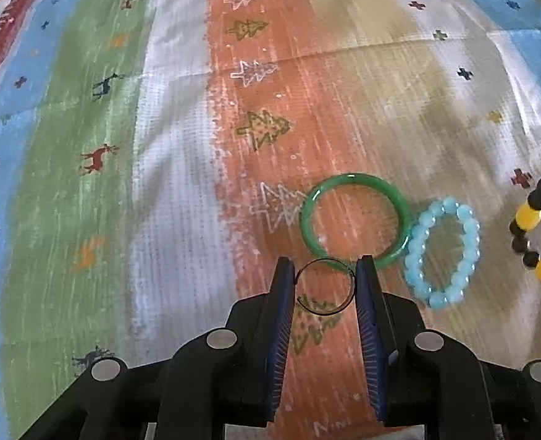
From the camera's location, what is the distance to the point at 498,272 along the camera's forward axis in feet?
0.715

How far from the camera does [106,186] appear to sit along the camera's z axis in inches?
10.84

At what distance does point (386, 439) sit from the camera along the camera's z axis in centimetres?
18.3

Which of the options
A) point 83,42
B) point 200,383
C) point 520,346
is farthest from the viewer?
point 83,42

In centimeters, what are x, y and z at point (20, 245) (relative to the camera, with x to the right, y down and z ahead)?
(-20.3, 2.6, 25.9)

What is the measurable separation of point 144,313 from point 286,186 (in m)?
0.131

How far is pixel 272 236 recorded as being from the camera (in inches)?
9.87

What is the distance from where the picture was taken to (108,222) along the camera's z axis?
0.858 feet

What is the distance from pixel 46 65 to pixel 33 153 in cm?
13.3

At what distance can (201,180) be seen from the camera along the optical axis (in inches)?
10.68

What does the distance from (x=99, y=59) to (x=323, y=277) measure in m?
0.318

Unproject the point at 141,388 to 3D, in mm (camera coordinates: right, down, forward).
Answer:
(-29, 36, 73)

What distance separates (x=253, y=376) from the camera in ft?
0.249

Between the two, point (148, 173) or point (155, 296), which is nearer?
point (155, 296)

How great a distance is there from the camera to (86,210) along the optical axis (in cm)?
26.8

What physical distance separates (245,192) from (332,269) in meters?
0.081

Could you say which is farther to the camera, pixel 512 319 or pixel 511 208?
pixel 511 208
